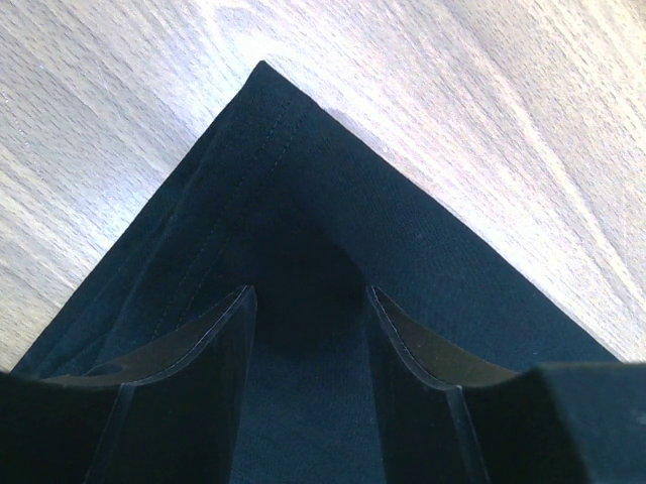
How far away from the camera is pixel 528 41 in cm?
14.9

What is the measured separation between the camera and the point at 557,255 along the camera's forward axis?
0.17 metres

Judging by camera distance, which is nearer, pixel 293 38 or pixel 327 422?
pixel 293 38

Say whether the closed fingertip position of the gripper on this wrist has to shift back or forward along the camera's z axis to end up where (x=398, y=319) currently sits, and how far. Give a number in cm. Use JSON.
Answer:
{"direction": "back", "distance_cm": 4.1}

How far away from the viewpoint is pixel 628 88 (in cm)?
15.6

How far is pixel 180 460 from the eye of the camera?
0.07m

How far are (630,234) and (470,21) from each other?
11.3cm

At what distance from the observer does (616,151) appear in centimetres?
16.1

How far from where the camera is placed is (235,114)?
0.14m

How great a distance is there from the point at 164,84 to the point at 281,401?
5.28 inches

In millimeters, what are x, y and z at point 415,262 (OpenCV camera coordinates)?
(37, 6, 161)

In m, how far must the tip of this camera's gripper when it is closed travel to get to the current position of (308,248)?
0.02

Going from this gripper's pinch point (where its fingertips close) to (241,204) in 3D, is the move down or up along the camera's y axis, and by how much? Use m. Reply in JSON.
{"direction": "up", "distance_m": 0.035}

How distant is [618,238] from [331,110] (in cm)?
13.5

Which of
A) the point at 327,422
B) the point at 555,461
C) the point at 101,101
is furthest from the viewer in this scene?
the point at 327,422

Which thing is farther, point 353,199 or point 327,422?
point 327,422

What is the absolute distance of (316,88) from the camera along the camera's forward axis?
14.5 centimetres

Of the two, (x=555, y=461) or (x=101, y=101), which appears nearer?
(x=555, y=461)

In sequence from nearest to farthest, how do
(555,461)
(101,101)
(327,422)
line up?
(555,461) → (101,101) → (327,422)

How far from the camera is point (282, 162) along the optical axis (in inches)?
5.78

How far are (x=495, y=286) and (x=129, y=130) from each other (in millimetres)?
157

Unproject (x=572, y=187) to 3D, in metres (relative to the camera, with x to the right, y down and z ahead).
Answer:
(0.103, -0.025, 0.162)

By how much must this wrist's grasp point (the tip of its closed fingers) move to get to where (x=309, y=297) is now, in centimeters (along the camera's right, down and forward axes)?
(0.0, 0.2, 1.2)

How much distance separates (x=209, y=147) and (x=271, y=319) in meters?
0.07

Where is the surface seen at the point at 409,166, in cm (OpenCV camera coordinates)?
(3.3, -3.1, 15.4)

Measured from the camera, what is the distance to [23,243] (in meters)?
0.15

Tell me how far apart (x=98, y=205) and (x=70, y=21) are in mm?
63
